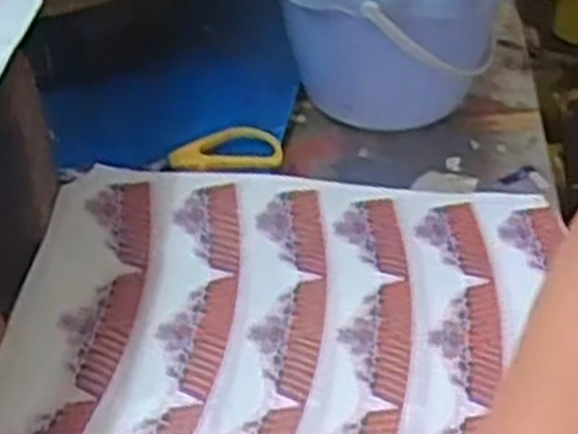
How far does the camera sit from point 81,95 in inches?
25.33

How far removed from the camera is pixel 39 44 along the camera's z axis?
614 mm

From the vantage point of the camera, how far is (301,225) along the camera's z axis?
1.781ft

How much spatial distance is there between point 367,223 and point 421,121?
9.1 cm

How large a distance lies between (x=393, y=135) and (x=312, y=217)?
96 mm

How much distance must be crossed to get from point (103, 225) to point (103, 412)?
12.1 centimetres

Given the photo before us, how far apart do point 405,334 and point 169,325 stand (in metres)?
0.113

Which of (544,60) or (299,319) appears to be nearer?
(299,319)

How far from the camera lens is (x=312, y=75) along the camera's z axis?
605 millimetres

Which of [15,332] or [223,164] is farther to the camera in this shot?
[223,164]

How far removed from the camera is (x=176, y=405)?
0.456m

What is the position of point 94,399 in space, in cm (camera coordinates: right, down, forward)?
(-8.7, 8.1, 46.3)

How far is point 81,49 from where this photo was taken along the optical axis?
627 millimetres

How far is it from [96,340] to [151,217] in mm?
89

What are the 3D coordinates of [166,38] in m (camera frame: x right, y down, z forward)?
(-0.080, -0.117, 0.661)

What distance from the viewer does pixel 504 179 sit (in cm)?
57.3

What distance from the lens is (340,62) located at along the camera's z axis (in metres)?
0.577

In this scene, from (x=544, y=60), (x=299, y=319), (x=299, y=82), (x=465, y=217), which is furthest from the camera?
(x=544, y=60)

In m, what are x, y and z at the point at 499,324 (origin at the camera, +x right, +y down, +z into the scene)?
(0.102, 0.052, 0.491)

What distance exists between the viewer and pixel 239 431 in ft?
1.446

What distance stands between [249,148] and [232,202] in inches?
1.83

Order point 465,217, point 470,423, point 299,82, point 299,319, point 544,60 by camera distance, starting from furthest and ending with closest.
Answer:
point 544,60, point 299,82, point 465,217, point 299,319, point 470,423

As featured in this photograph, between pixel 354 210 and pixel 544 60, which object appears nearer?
pixel 354 210
